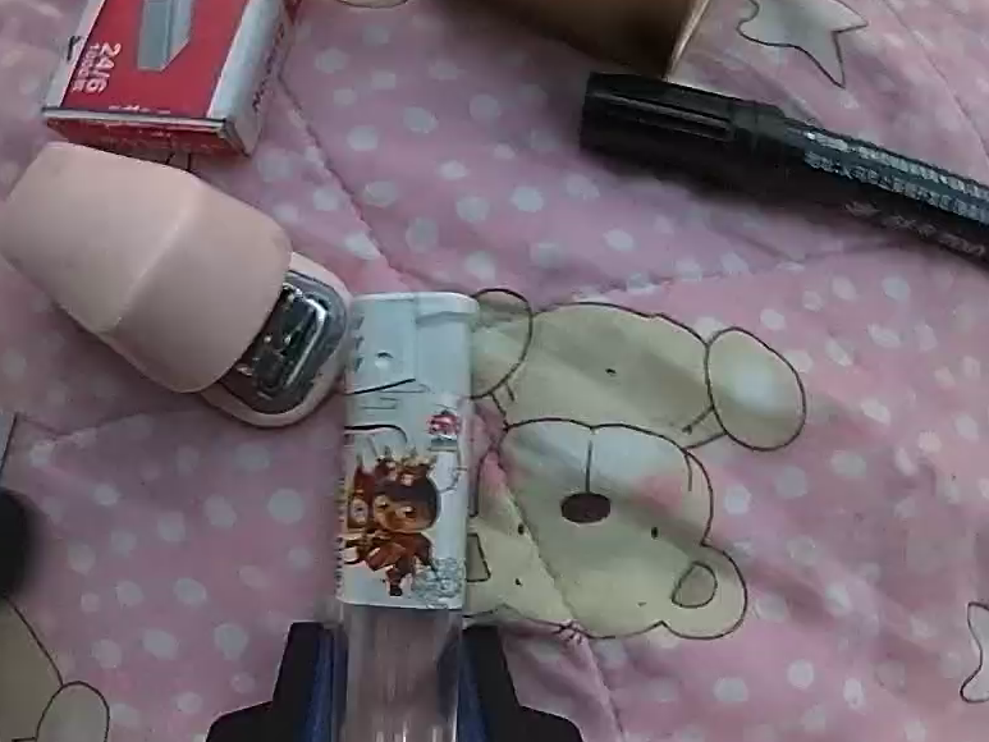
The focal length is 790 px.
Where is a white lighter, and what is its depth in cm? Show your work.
Position in the image: (406, 476)
Edges: (339, 554), (464, 559)
Size in the image = √((464 − 339)² + (559 − 554)²) = 125 px
Physical size ≈ 1.8 cm
Depth = focal length × physical size ÷ size in the image = 790 × 1.8 ÷ 125 = 11.4 cm
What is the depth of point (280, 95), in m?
0.133
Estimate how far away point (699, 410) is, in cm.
12.0
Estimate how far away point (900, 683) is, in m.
0.111
